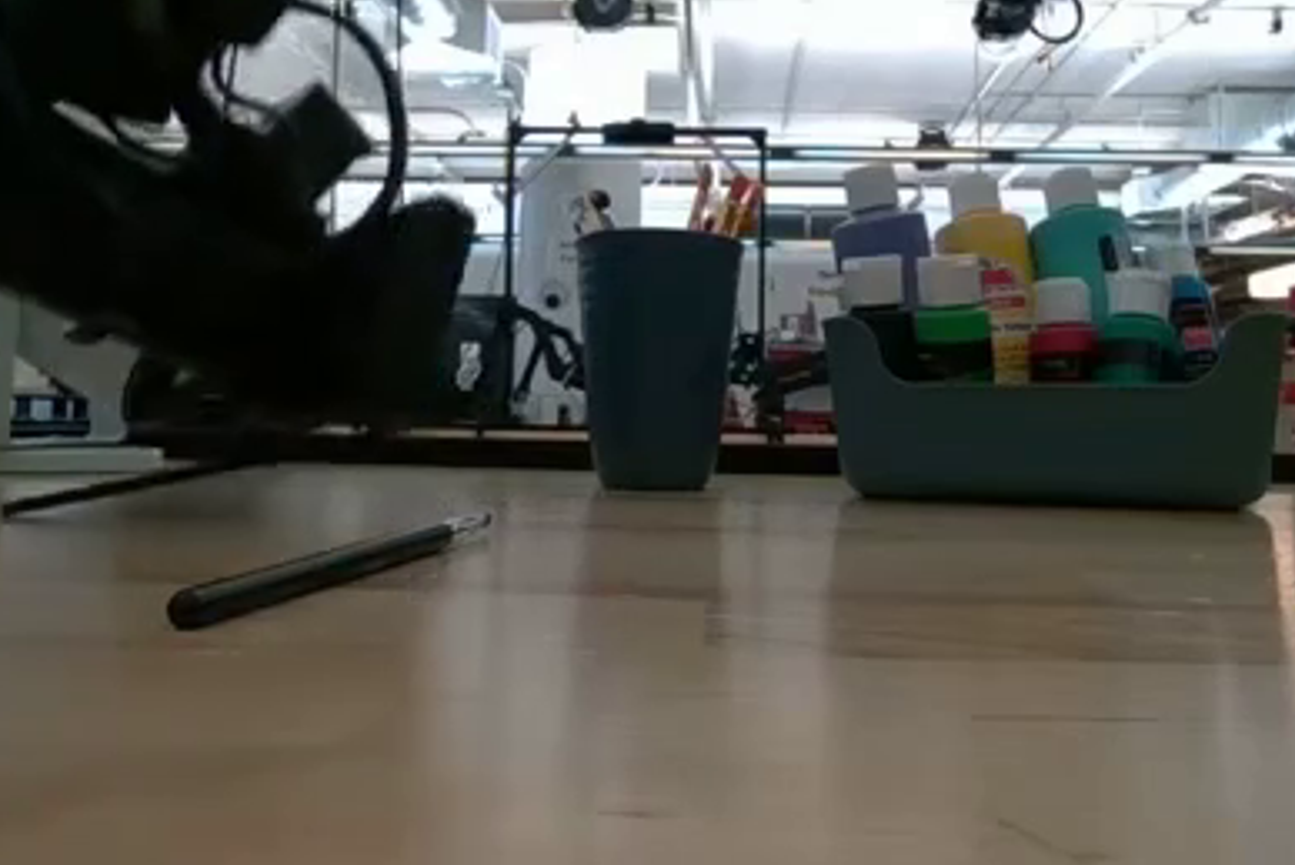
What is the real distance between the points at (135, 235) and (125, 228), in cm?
0.3
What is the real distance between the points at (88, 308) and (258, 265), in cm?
5.1
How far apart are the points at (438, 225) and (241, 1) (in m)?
0.085
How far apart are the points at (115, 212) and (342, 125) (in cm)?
9.0
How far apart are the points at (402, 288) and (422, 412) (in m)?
0.109
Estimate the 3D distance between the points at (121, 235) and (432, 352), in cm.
9.9
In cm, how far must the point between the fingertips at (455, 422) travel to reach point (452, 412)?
0.9
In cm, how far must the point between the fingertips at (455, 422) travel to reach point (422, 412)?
2.6
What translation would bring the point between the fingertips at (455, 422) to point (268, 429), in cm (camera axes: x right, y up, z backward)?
-5.7, 0.3, 4.7
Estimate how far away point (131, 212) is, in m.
0.327
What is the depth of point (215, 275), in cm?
34.4
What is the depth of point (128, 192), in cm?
32.9
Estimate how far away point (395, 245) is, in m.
0.326
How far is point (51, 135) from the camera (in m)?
0.316
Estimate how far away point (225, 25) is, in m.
0.320
